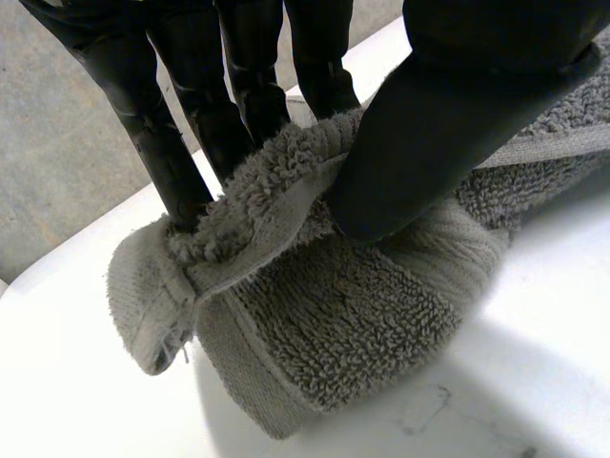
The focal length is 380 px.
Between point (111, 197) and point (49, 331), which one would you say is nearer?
point (49, 331)

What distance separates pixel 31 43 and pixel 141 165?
7.85 inches

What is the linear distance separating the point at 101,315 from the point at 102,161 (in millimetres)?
298

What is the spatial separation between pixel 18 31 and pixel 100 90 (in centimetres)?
10.6

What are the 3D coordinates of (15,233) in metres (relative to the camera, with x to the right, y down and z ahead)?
(-0.420, 0.002, 0.537)

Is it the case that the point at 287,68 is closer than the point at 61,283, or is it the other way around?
the point at 61,283

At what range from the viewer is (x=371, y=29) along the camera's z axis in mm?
671

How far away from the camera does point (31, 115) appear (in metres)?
0.505

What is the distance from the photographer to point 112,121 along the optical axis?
54.6cm

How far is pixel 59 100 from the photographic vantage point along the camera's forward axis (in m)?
0.512

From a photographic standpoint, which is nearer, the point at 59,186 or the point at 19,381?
the point at 19,381

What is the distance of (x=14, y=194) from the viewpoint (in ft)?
1.716

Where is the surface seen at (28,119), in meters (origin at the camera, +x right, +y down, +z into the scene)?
(-0.378, -0.153, 0.504)

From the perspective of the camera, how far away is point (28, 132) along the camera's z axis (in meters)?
0.508

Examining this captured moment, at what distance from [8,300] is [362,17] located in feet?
2.294

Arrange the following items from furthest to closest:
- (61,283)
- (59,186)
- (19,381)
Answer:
(59,186)
(61,283)
(19,381)

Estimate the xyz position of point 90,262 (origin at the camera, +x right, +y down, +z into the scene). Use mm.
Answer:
(-268, 38, 461)

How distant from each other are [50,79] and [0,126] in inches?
3.53

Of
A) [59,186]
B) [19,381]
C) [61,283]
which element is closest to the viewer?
[19,381]

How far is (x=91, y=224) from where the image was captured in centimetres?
56.9

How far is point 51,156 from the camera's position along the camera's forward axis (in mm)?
528

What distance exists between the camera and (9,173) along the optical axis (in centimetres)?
51.3

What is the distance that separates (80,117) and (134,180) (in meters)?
0.113
